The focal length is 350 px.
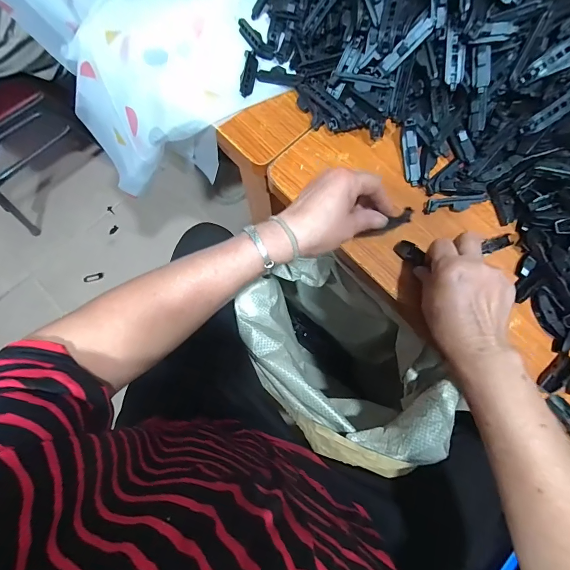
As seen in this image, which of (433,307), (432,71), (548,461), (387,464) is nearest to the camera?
(548,461)

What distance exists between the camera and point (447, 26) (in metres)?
0.36

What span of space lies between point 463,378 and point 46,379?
0.32m

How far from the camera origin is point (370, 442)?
44.8cm

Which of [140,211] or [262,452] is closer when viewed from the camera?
[262,452]

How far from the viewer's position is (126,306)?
28.5cm

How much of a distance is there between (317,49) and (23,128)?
75.4cm

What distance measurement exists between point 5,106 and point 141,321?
2.635 ft

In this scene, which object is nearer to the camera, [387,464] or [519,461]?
[519,461]

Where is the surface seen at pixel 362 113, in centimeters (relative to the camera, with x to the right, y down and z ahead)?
(9.3, -20.4, 41.1)

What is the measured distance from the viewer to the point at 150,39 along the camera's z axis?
451 mm

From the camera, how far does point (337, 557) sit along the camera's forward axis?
26.1 centimetres

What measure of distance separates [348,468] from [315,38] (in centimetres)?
55.2

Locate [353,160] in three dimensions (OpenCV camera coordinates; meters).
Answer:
(0.086, -0.157, 0.436)

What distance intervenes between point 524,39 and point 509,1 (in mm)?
40

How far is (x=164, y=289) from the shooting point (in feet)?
0.97

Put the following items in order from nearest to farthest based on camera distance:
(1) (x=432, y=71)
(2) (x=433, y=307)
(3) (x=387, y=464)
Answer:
(2) (x=433, y=307) < (1) (x=432, y=71) < (3) (x=387, y=464)

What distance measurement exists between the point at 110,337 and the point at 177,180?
86.1 centimetres

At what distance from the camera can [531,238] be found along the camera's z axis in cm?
38.7

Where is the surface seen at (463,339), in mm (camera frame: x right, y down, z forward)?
(157, 48, 304)

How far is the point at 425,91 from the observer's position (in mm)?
416

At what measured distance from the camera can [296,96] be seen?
1.493 feet

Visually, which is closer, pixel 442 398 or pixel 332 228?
pixel 332 228
